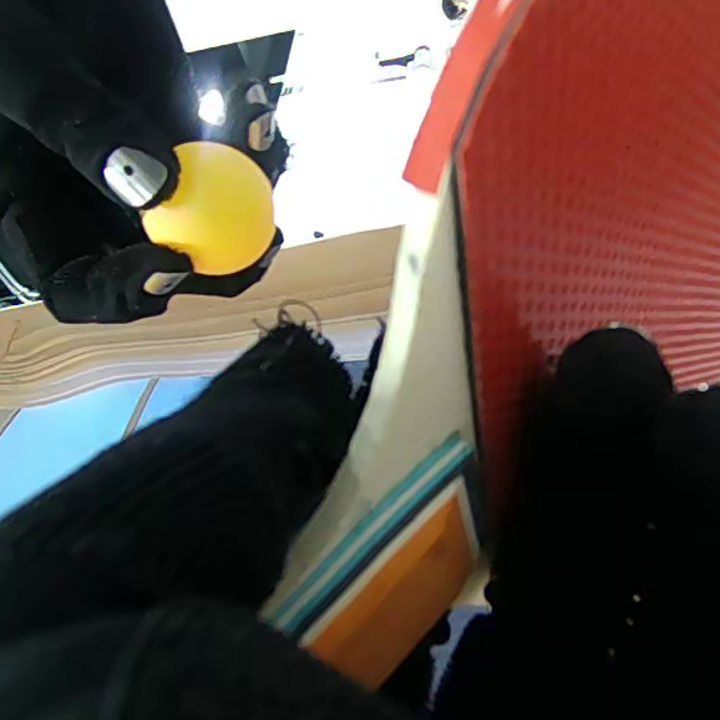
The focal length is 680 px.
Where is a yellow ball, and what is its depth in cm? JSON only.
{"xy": [209, 222], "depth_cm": 20.2}
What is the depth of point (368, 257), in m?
0.981
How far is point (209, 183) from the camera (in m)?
0.199
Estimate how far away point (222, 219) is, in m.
0.204
